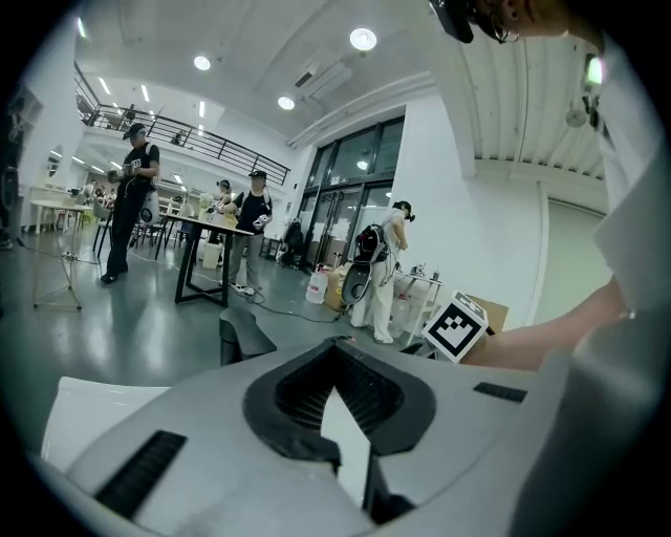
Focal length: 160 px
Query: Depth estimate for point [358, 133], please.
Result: Close to 4.024 m.
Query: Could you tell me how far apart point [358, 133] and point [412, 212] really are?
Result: roughly 3.649 m
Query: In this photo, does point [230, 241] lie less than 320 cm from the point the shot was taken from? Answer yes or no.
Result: Yes.
